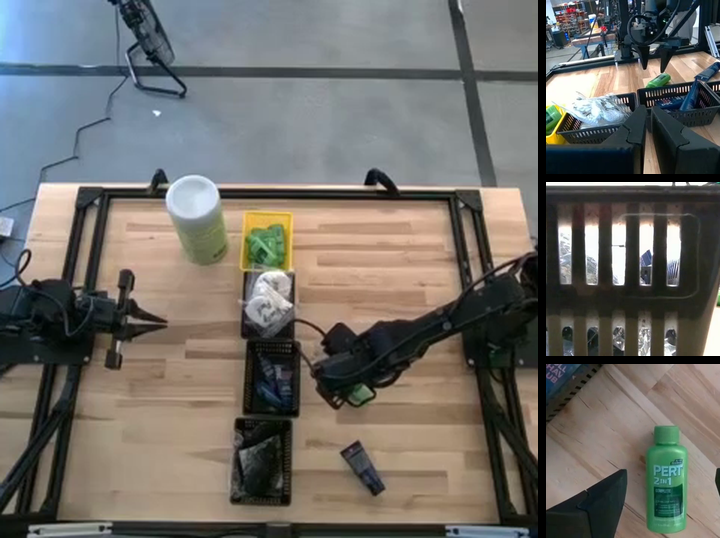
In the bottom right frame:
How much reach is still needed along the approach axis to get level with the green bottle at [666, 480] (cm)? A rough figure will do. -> 3 centimeters.
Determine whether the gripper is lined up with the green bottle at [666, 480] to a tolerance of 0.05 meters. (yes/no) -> Yes.
